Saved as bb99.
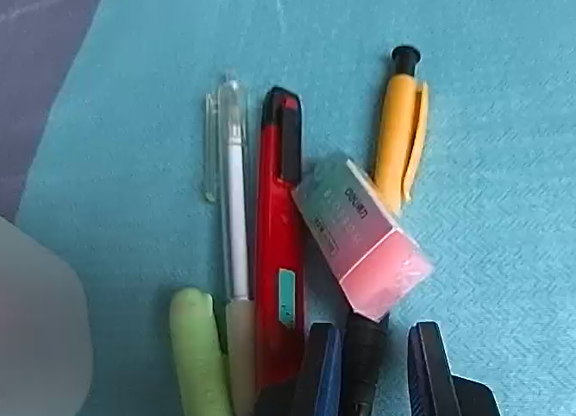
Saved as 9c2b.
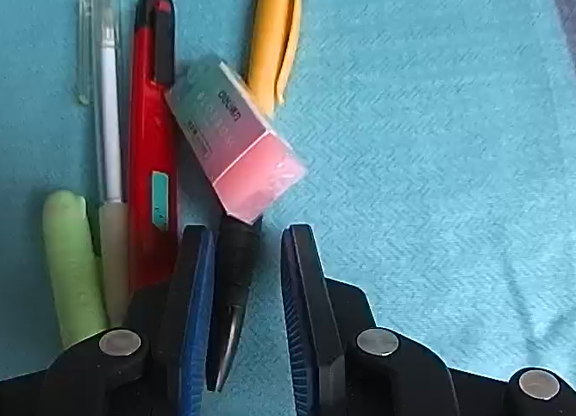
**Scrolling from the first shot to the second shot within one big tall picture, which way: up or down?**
down

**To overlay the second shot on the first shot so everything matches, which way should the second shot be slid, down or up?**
down

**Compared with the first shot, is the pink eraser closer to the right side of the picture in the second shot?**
no

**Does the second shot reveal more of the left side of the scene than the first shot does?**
no

